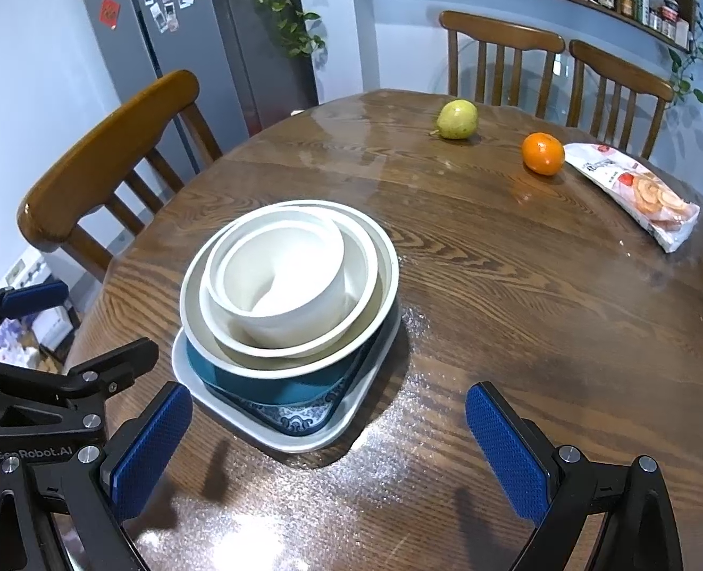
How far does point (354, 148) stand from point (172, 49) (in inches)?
40.97

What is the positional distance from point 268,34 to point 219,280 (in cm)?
121.0

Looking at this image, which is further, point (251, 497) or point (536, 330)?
point (536, 330)

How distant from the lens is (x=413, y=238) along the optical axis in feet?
0.999

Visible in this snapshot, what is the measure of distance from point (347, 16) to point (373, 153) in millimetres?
1015

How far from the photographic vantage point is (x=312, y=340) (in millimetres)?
177

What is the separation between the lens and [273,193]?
0.370 metres

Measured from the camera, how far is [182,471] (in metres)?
0.184

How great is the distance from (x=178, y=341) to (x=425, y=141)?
0.392 metres

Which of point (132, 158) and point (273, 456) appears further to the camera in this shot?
point (132, 158)

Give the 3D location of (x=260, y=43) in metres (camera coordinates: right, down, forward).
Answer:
(-0.314, -0.884, 0.923)

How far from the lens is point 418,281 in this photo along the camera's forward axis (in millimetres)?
273

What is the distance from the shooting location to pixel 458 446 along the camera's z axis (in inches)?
7.42

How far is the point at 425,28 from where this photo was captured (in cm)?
100.6

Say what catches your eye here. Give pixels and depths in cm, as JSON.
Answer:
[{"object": "blue patterned plate", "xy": [291, 419], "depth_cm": 19.7}]

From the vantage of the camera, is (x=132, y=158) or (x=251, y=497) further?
(x=132, y=158)

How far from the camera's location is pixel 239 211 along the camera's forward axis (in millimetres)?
355

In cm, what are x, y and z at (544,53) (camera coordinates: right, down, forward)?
(72.4, -84.3, 82.4)
